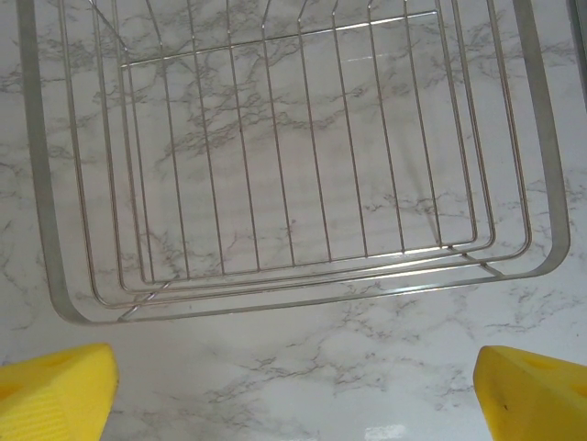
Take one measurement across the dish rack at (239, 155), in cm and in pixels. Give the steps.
Physical size ≈ 32.1 cm
Edge pixels: (32, 164), (554, 125)
Apparent size = sqrt((554 - 32)^2 + (164 - 125)^2) = 523 px
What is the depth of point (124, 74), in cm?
34.3
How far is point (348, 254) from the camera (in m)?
0.320
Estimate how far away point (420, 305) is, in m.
0.314
